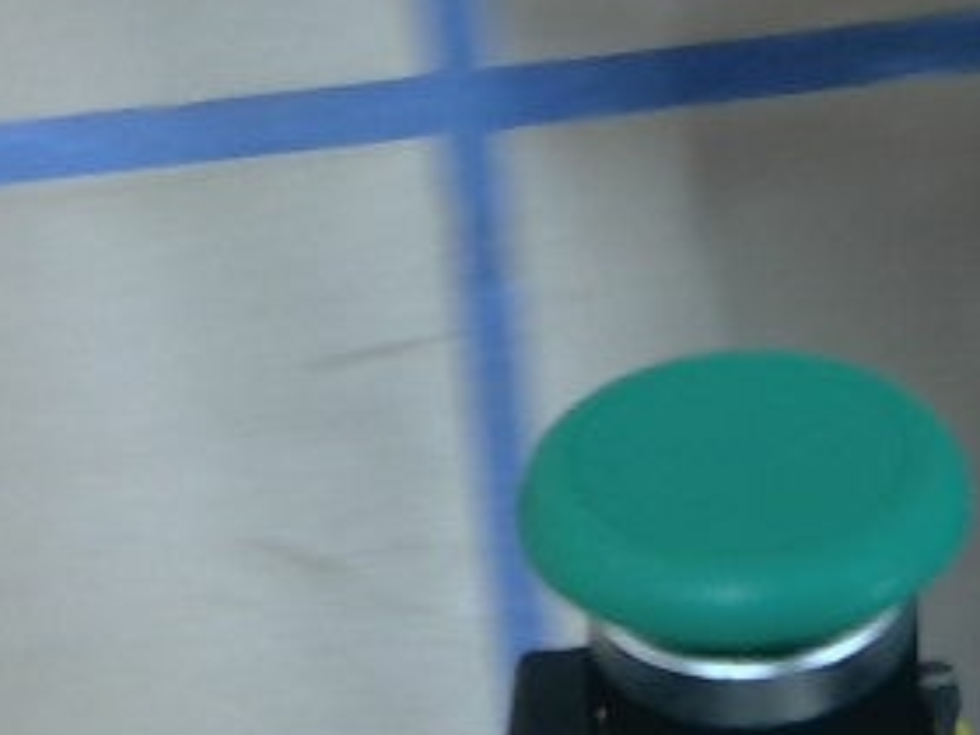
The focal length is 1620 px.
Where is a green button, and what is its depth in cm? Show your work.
Pixel: (729, 505)
Opposite edges: (523, 504), (967, 504)
Size in pixels = 967 - 523 = 444 px
True size ≈ 3.8 cm
Distance = focal length * true size / size in pixels = 1620 * 3.8 / 444 = 13.9 cm
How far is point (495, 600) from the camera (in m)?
0.297
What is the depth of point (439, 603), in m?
0.297
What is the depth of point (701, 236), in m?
0.278
